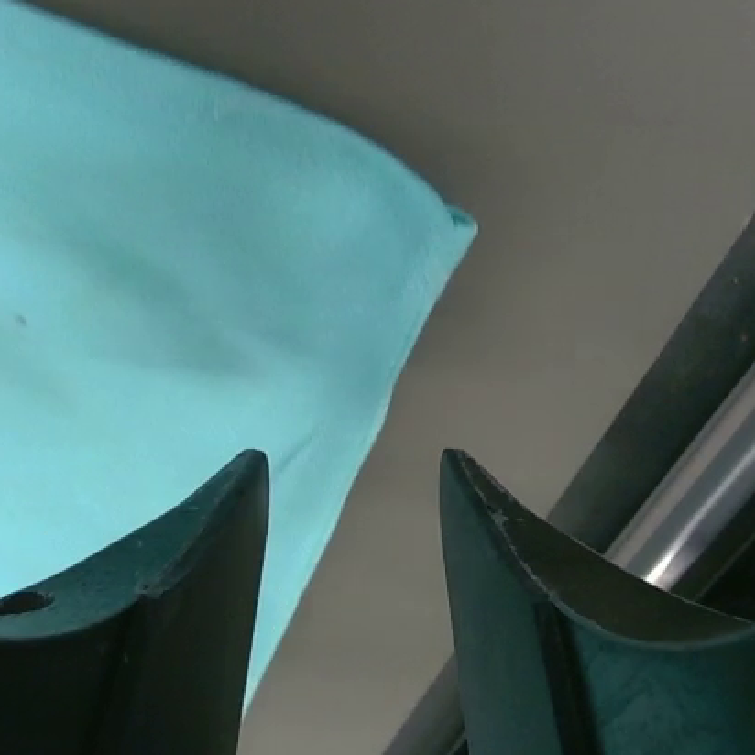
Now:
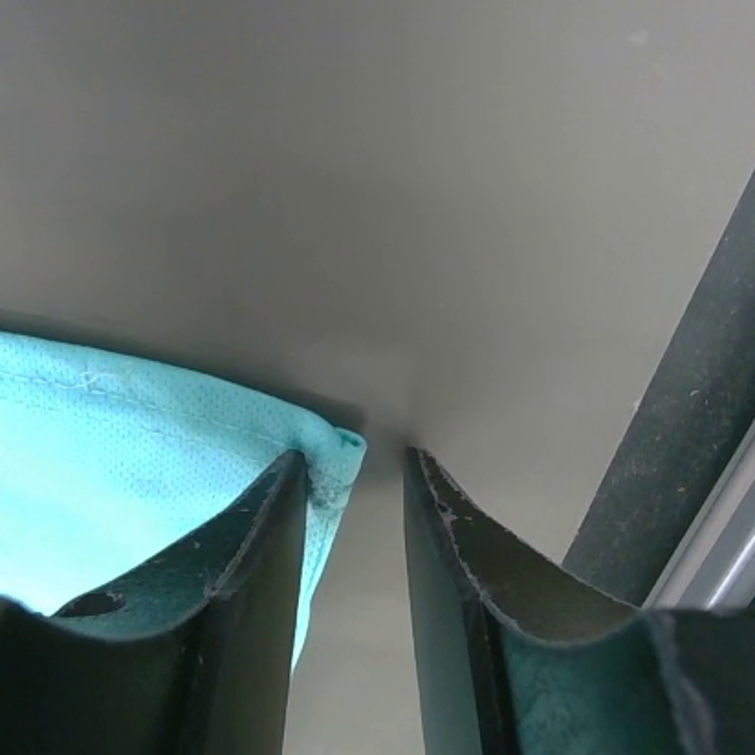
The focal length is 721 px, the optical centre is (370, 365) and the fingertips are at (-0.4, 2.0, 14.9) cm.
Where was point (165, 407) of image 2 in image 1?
[279, 164]
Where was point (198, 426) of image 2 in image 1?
[309, 189]
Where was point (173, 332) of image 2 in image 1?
[312, 71]
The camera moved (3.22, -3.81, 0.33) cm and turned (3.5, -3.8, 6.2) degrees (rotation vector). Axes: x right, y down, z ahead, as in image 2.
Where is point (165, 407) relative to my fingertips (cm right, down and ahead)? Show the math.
Match in image 1: (279, 164)
Lens distortion: small
Corrected for the turn = (279, 164) rotated by (-3.5, 3.8, -6.2) degrees = (310, 220)
Shift in y = 220 − 407 = -187 px
Pixels from centre = 220 − 365 = -145 px
Depth = (focal length × move down − pixels from centre × move ahead) ÷ shift = (721 × (-3.81) − (-145) × 0.33) ÷ (-187) = (-2747.01 − (-47.85)) ÷ (-187) = -2699.16 ÷ (-187) = 14.4 cm
Right of the camera = (x − centre x) × depth ÷ focal length = (165 − 370) × 14.4 ÷ 721 = -4.1 cm
Down from the camera = (y − centre y) × depth ÷ focal length = (407 − 365) × 14.4 ÷ 721 = 0.8 cm
Offset = (right, down, depth) − fingertips = (-4.1, 0.8, 14.4) − (-0.4, 2.0, 14.9) = (-3.7, -1.2, -0.5) cm
Between the fingers? maybe
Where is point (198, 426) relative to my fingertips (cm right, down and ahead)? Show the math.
Match in image 1: (309, 189)
Lens distortion: small
Corrected for the turn = (309, 189) rotated by (-3.5, 3.8, -6.2) degrees = (341, 240)
Shift in y = 240 − 426 = -186 px
Pixels from centre = 240 − 365 = -125 px
Depth = (focal length × move down − pixels from centre × move ahead) ÷ shift = (721 × (-3.81) − (-125) × 0.33) ÷ (-186) = (-2747.01 − (-41.25)) ÷ (-186) = -2705.76 ÷ (-186) = 14.5 cm
Right of the camera = (x − centre x) × depth ÷ focal length = (198 − 370) × 14.5 ÷ 721 = -3.5 cm
Down from the camera = (y − centre y) × depth ÷ focal length = (426 − 365) × 14.5 ÷ 721 = 1.2 cm
Offset = (right, down, depth) − fingertips = (-3.5, 1.2, 14.5) − (-0.4, 2.0, 14.9) = (-3.1, -0.8, -0.4) cm
Between the fingers? maybe
